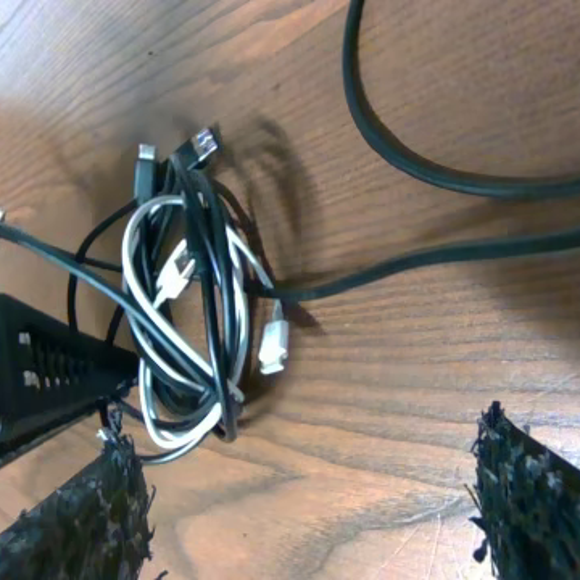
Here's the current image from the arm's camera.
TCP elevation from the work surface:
81 millimeters
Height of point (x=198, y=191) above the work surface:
32 millimeters
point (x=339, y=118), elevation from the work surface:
0 millimeters
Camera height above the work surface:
150 millimeters
